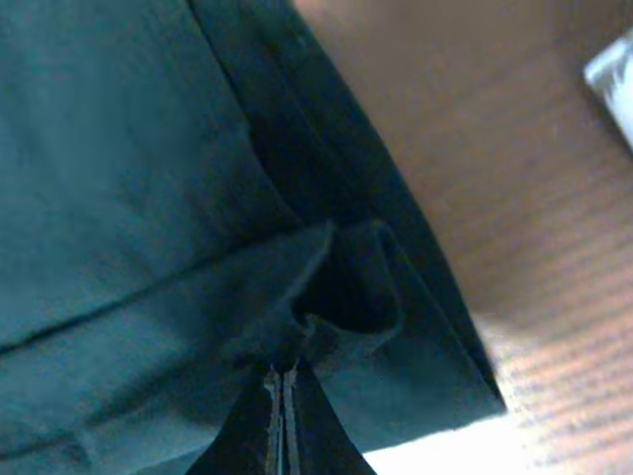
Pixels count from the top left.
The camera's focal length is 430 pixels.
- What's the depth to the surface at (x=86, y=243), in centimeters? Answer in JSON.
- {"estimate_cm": 13.4}
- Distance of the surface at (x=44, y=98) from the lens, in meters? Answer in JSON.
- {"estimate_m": 0.131}
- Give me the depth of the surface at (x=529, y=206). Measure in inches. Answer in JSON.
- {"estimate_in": 4.8}
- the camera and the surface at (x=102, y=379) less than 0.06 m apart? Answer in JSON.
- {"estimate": false}
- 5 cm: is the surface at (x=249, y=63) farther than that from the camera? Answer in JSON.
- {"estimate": true}
